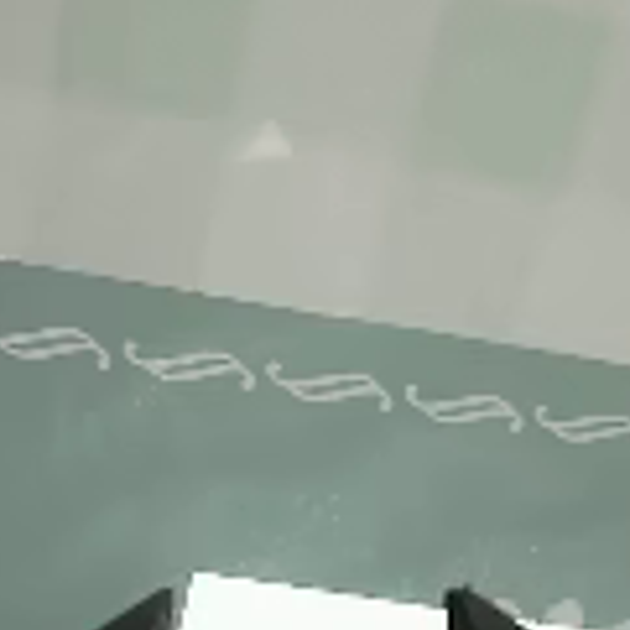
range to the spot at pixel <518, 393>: 0.308 m
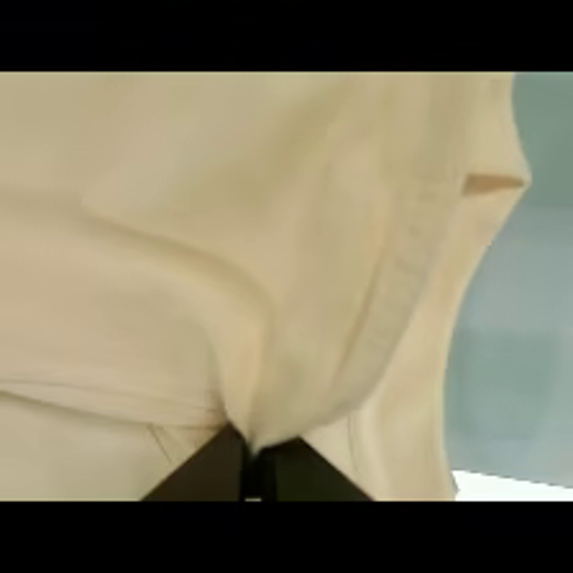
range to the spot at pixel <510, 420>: 0.202 m
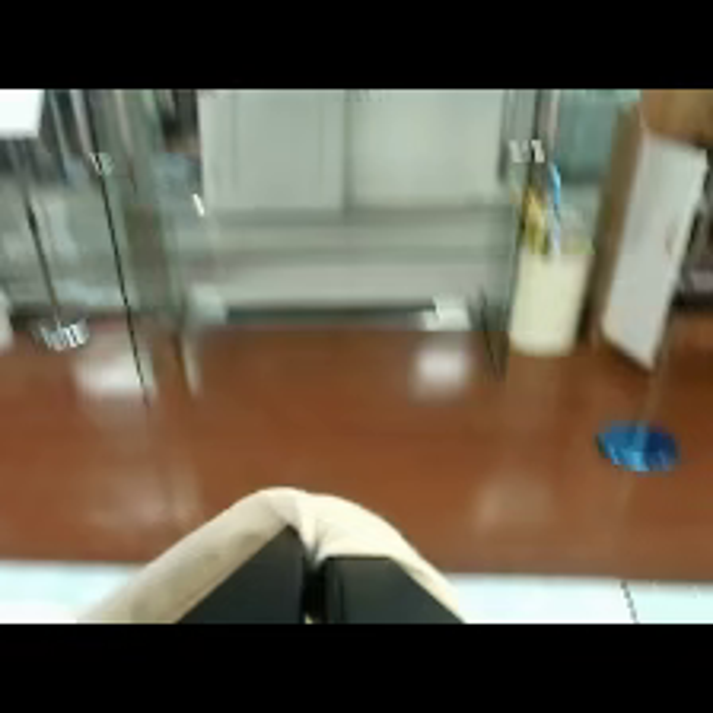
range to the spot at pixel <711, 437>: 1.175 m
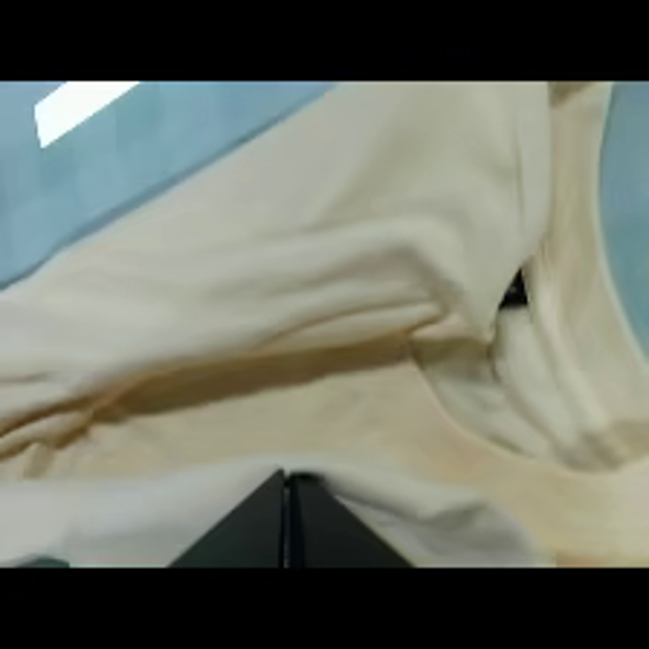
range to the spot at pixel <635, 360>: 0.235 m
